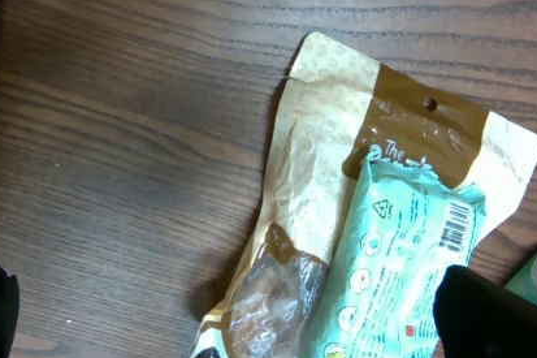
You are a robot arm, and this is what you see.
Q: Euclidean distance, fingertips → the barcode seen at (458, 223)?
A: 17.4 centimeters.
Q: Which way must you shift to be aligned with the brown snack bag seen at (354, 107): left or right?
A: Right.
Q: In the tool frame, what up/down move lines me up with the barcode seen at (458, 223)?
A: Down 6.1 centimeters.
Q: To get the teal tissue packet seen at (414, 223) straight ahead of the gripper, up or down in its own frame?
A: Down.
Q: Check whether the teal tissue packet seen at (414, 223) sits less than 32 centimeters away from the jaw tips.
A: Yes.
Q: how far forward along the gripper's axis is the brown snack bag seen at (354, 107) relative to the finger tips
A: 13.1 centimeters.
